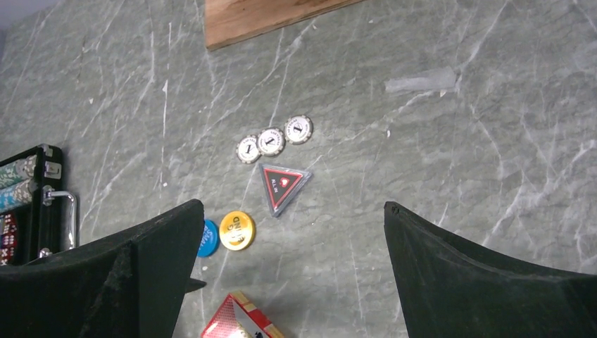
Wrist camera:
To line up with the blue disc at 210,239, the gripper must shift left.
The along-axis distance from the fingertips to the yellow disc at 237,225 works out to 11 centimeters.
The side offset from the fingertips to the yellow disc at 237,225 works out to 8 centimeters to the left.
